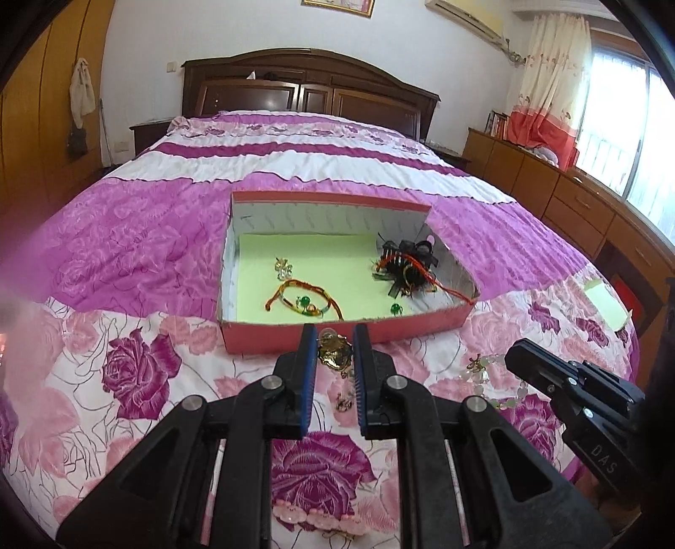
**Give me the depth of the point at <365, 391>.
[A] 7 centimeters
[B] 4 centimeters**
[A]

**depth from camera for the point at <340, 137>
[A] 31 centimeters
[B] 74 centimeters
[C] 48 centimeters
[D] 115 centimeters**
[D]

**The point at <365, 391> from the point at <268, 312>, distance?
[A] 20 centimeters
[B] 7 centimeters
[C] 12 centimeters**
[A]

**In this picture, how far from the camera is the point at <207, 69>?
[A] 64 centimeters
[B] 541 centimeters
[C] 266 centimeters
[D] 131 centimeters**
[D]

